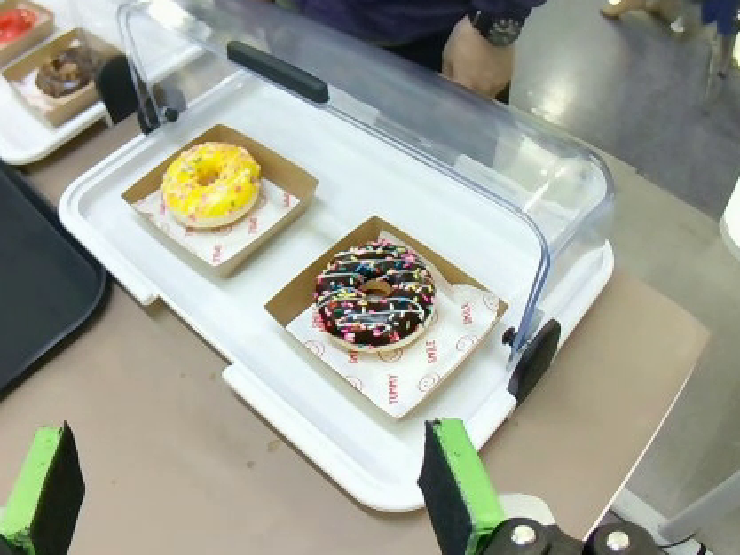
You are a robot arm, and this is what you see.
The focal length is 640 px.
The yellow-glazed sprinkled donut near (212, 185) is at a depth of 56.6cm.
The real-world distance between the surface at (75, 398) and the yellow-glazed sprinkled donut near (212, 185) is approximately 22.6cm.
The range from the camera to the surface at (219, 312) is 51.9cm.
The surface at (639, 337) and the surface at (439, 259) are 18.4cm apart.
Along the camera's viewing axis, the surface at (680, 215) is 172.3cm out.
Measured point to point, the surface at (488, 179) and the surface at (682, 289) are 143.4cm apart.
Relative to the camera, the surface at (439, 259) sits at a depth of 51.1cm.
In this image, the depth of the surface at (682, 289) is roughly 157.6cm.
